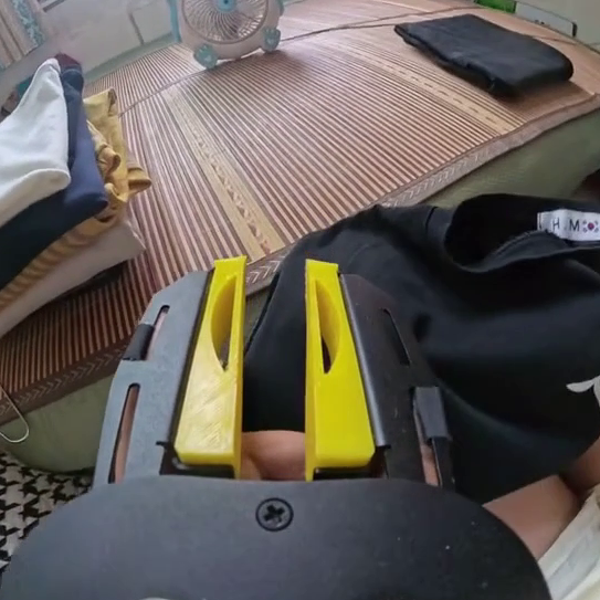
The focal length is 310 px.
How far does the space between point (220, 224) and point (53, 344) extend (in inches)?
12.62

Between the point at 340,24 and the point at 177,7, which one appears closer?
the point at 177,7

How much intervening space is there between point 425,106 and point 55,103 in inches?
25.72

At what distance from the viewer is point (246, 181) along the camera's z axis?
18.75 inches

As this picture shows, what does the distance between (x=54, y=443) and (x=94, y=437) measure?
0.220 feet

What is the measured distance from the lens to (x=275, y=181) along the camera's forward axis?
1.543 feet

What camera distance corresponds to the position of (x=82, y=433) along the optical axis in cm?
33.9

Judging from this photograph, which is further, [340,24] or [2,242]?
[340,24]

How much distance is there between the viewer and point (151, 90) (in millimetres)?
803

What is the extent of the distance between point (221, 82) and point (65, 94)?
50.5cm

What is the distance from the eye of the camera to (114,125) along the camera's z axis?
1.346 feet

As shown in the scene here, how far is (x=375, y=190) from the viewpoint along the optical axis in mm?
438

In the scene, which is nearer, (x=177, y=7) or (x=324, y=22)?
(x=177, y=7)

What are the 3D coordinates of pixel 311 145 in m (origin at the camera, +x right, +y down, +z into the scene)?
(0.022, -0.271, 0.505)

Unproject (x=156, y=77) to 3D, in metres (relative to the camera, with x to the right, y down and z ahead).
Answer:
(-0.519, -0.809, 0.879)

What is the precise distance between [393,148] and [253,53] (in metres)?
0.714

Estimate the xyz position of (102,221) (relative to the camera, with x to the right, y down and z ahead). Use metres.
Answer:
(-0.224, -0.087, 0.301)

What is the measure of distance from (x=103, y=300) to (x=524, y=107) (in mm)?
889

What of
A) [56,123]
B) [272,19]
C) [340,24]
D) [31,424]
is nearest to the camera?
[56,123]

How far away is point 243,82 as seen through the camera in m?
0.686

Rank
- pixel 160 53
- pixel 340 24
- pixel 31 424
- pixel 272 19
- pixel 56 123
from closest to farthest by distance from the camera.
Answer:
pixel 56 123 → pixel 31 424 → pixel 272 19 → pixel 340 24 → pixel 160 53

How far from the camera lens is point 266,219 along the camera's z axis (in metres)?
0.433

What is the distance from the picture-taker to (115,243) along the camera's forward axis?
1.135 feet
